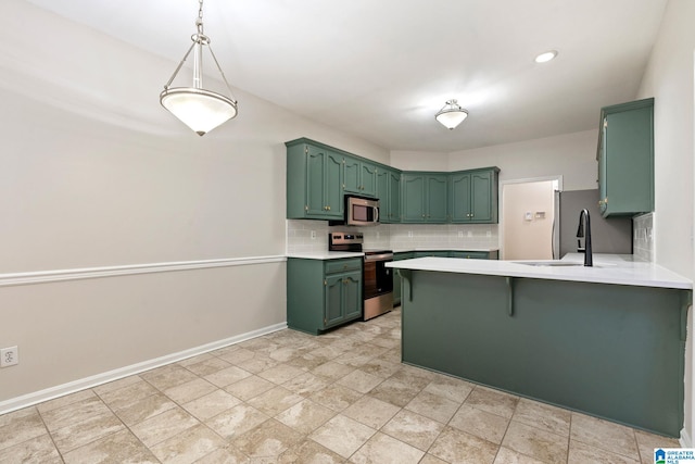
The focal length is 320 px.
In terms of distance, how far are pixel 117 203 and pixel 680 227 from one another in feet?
12.4

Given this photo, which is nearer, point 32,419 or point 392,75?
point 32,419

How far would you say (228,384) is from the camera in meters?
2.46

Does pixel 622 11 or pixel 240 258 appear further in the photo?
pixel 240 258

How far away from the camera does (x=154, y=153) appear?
9.08 feet

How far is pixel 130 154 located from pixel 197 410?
2013 millimetres

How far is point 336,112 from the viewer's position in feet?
13.4

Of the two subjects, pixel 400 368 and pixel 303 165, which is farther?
pixel 303 165

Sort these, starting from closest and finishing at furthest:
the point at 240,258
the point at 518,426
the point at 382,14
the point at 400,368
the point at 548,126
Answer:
the point at 518,426, the point at 382,14, the point at 400,368, the point at 240,258, the point at 548,126

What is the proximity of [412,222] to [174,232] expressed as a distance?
3.83m

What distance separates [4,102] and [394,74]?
9.58 feet

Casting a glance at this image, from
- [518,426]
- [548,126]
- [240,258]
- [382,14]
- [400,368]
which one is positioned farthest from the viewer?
[548,126]

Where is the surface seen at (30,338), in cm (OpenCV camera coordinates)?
(-213, 72, 218)

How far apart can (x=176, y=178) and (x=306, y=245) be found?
1.76 meters

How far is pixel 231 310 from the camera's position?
336cm

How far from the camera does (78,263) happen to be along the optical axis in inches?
93.4

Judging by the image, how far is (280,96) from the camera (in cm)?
359

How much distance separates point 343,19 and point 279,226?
2264 mm

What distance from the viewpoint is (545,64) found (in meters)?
2.91

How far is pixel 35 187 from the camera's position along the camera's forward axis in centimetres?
218

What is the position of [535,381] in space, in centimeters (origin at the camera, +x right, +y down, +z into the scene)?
(128, 102, 219)

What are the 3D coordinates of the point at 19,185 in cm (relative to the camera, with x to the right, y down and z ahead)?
(-215, -31, 212)

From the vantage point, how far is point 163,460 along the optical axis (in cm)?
162
